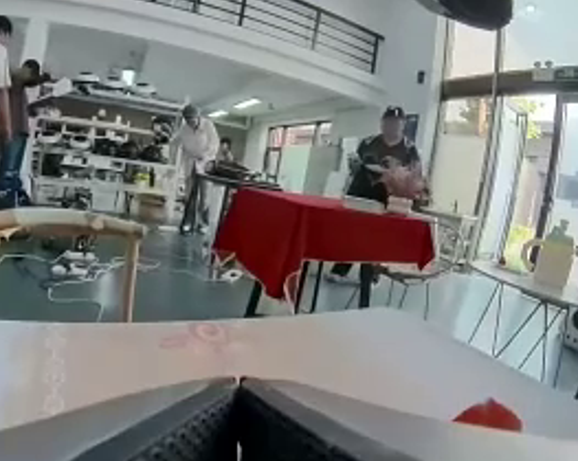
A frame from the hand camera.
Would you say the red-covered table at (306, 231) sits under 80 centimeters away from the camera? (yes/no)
no
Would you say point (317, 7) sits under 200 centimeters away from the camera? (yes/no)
no
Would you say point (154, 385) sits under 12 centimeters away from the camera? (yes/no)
no
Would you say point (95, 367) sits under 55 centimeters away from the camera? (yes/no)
yes
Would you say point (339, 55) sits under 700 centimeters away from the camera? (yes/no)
yes
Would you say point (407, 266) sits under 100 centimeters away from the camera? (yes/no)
no
